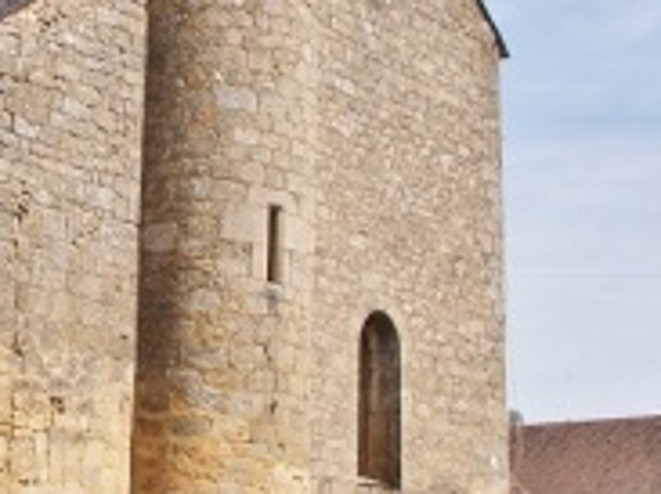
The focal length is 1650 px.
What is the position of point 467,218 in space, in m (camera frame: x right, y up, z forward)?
(1.41, 0.32, 17.90)

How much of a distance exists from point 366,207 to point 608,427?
21.2m

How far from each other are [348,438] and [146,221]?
10.6 feet

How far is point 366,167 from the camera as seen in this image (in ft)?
54.2

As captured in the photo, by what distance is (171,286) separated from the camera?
13.4 m

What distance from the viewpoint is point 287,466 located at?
13.6 m

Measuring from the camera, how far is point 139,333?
44.1 ft

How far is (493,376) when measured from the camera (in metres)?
17.8

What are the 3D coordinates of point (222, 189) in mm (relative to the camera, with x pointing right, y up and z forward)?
(-883, 470, 13628)

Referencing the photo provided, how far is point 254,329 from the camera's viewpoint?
1351 centimetres

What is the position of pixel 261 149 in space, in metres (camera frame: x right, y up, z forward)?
(-0.57, 0.81, 13.89)

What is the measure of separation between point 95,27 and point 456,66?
577 cm

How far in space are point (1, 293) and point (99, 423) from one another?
1.42m

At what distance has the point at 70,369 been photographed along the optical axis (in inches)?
503

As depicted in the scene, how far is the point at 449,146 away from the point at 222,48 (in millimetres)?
4529

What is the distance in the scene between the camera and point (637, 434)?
117ft

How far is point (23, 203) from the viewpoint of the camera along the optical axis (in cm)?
1260
